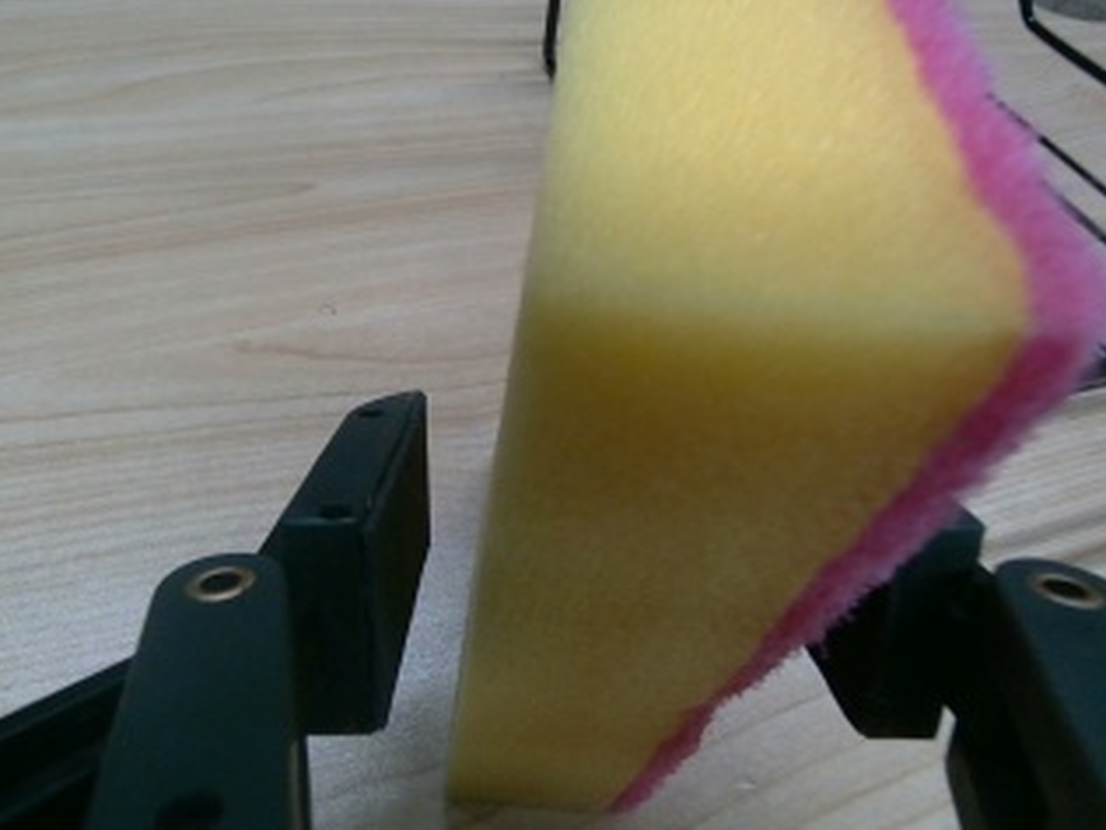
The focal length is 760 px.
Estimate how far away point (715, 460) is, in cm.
4.8
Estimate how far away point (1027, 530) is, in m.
0.17
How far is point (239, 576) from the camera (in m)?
0.07
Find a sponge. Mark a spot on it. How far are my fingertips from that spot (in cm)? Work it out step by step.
Where the fingertips would meet: pixel (583, 460), depth: about 11.4 cm
Sponge: pixel (813, 313), depth: about 3.9 cm
Forward = object depth - fingertip depth = 3.9 - 11.4 = -7.5 cm
Right of the fingertips: about 0.6 cm
Down from the fingertips: about -1.2 cm
Total distance = sqrt(forward^2 + right^2 + down^2) = sqrt((-7.5)^2 + 0.6^2 + (-1.2)^2) = 7.6 cm
